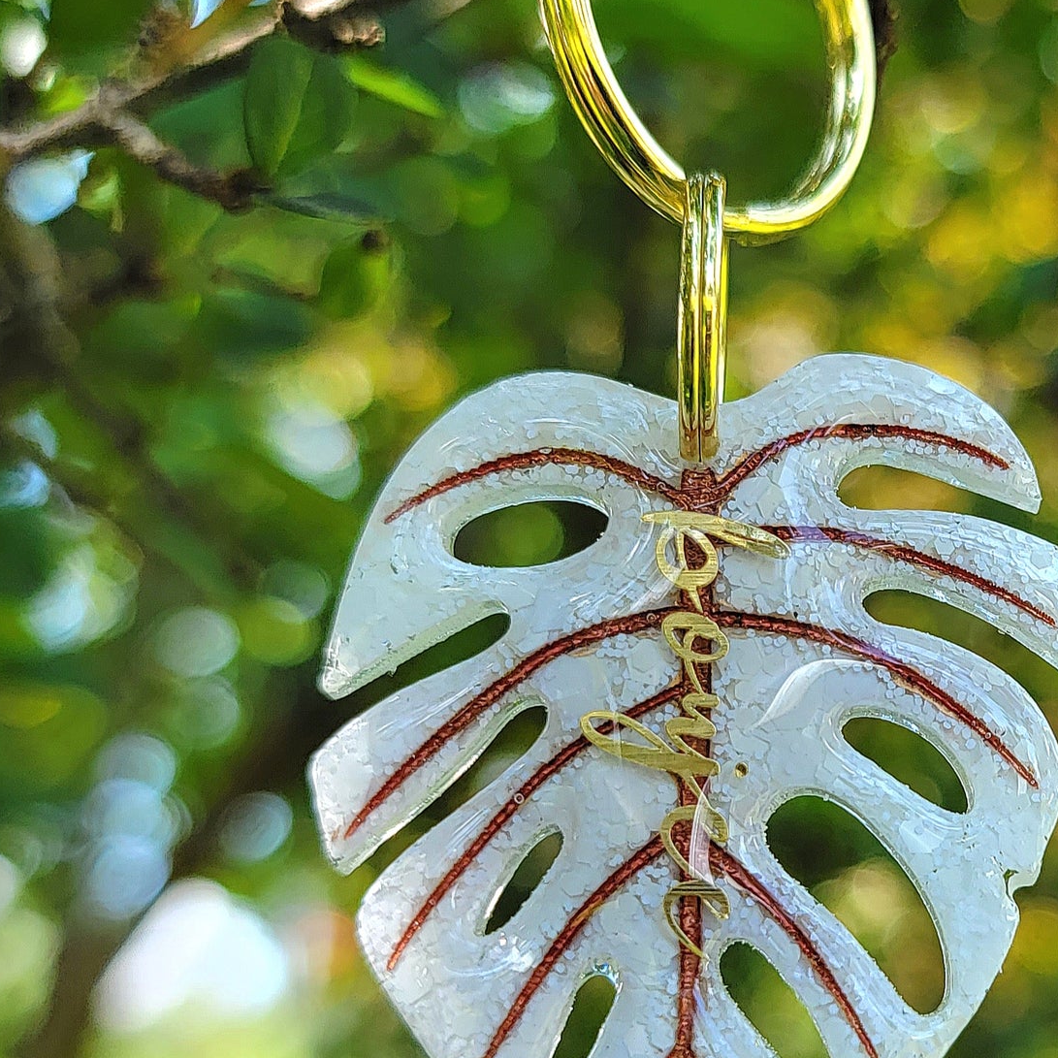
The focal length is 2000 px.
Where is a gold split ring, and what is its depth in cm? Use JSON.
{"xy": [700, 319], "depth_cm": 11.1}
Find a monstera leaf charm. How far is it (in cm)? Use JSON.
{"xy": [689, 762], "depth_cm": 10.8}
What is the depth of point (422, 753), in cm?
11.0
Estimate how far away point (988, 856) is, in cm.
10.8
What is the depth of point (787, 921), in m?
0.110
